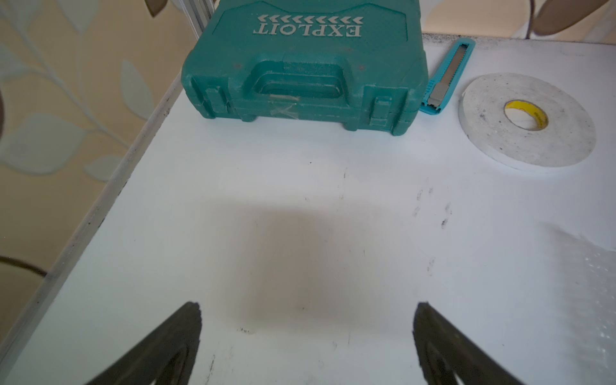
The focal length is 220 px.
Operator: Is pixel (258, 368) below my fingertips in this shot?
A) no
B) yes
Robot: B)
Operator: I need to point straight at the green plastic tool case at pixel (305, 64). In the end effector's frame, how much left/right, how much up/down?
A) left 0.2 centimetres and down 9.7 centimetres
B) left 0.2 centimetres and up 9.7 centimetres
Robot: B)
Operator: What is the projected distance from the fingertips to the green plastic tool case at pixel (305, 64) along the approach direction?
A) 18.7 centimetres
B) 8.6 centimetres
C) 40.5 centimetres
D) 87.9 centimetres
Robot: A)
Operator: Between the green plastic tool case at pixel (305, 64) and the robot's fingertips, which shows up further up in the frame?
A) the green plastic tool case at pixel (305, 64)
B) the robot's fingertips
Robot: A)
